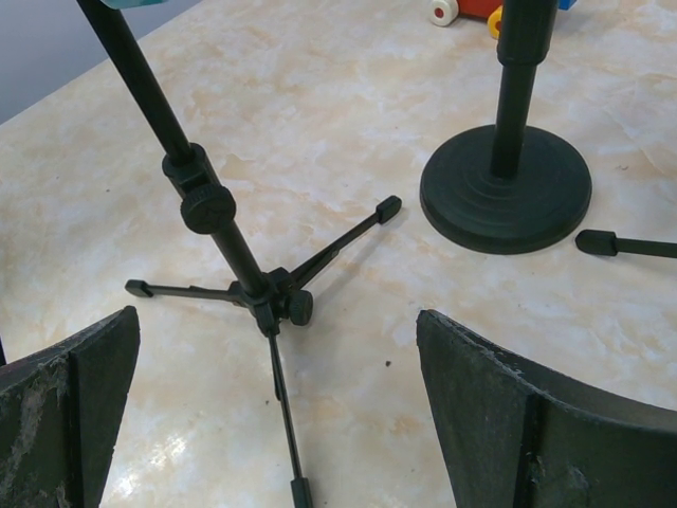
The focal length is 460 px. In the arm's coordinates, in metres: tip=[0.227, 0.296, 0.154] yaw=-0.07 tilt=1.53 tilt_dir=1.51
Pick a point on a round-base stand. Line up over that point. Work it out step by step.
Round-base stand: at (502, 216)
Spot straight below the gripper: (344, 443)
Error right in the image: about 0.117 m
Error up in the image: about 0.127 m
Image right, in the arm's axes = (cos(yaw), sin(yaw)) = (cos(-0.07), sin(-0.07)) = (0.998, -0.070)
Image up, in the arm's axes = (-sin(yaw), cos(yaw)) = (0.070, 0.998)
Move = error right * image right + error up * image up = 0.117 * (0.998, -0.070) + 0.127 * (0.070, 0.998) = (0.126, 0.119) m
Goal = tip + move = (0.227, 0.296) + (0.126, 0.119) = (0.353, 0.415) m
Length of the move = sqrt(0.126^2 + 0.119^2) = 0.173 m
Lined up already (within 0.02 m)? 0.173 >= 0.02, so no
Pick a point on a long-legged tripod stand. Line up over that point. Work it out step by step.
Long-legged tripod stand: at (269, 293)
Spot straight below the gripper: (344, 443)
Error right in the image: about -0.030 m
Error up in the image: about 0.071 m
Image right, in the arm's axes = (cos(yaw), sin(yaw)) = (cos(-0.07), sin(-0.07)) = (0.998, -0.070)
Image up, in the arm's axes = (-sin(yaw), cos(yaw)) = (0.070, 0.998)
Move = error right * image right + error up * image up = -0.030 * (0.998, -0.070) + 0.071 * (0.070, 0.998) = (-0.025, 0.073) m
Goal = tip + move = (0.227, 0.296) + (-0.025, 0.073) = (0.202, 0.369) m
Length of the move = sqrt((-0.025)^2 + 0.073^2) = 0.077 m
Lined up already (within 0.02 m)? 0.077 >= 0.02, so no
